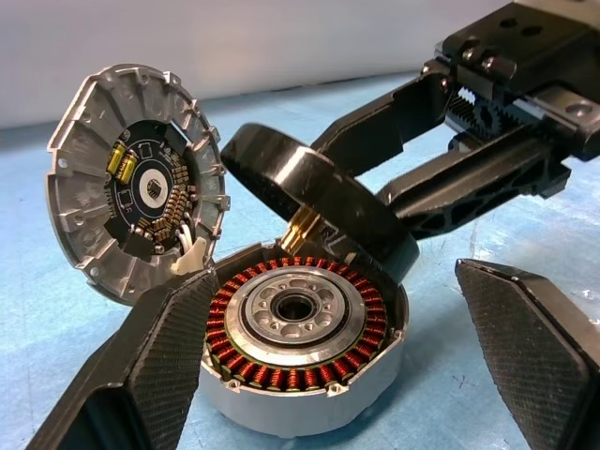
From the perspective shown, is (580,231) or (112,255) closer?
(112,255)

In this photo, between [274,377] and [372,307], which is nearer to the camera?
[274,377]

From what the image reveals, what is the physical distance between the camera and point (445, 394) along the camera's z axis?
0.151 metres

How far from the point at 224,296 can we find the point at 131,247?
4.9cm

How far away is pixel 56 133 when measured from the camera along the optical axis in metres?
0.100

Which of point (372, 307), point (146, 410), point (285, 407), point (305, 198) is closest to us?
point (146, 410)

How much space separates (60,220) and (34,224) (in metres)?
0.212

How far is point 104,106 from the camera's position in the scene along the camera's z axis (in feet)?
0.366

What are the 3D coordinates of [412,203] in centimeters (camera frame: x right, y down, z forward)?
(3.3, -0.7, 10.9)

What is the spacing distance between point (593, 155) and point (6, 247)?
317mm

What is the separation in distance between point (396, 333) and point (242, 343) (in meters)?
0.059

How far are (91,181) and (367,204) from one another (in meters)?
0.082

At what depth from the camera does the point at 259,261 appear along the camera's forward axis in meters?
0.184

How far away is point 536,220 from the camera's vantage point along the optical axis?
0.883 ft

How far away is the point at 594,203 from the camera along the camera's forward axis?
0.290 meters

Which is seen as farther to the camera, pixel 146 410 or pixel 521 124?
pixel 521 124

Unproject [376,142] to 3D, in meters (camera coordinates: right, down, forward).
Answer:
(0.031, -0.035, 0.151)

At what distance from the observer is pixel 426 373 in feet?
0.524

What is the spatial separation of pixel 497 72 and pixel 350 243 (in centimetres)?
7.7

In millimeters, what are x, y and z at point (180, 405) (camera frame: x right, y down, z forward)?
(-26, 38, 77)

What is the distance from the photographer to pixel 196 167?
0.157m

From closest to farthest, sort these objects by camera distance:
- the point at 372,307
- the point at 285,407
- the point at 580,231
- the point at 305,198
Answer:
the point at 305,198, the point at 285,407, the point at 372,307, the point at 580,231

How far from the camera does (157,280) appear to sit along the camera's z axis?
137mm
